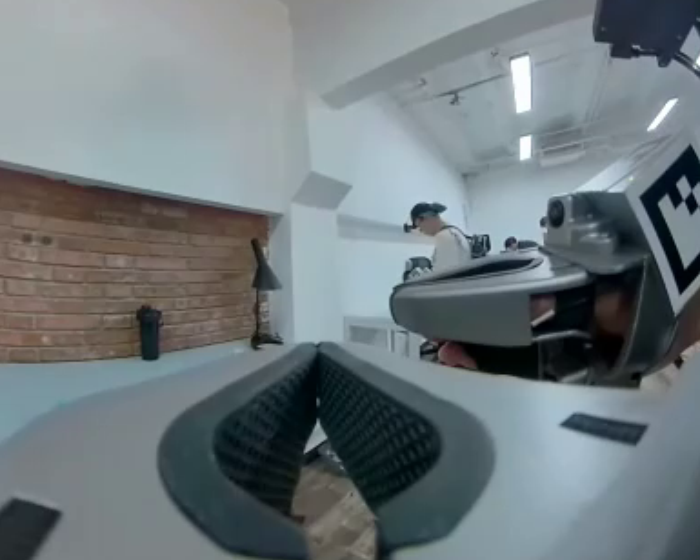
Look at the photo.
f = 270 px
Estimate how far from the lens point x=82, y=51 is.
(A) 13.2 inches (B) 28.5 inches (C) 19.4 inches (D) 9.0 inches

C

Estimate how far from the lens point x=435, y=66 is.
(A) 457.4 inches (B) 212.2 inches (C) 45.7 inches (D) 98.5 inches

C

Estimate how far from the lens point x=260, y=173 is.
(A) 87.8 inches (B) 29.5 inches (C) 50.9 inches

C

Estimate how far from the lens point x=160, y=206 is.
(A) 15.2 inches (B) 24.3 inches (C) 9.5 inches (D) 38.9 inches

D

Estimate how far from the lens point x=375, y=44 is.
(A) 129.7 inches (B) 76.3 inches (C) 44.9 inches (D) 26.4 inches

C

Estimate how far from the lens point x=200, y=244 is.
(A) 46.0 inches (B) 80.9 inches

A

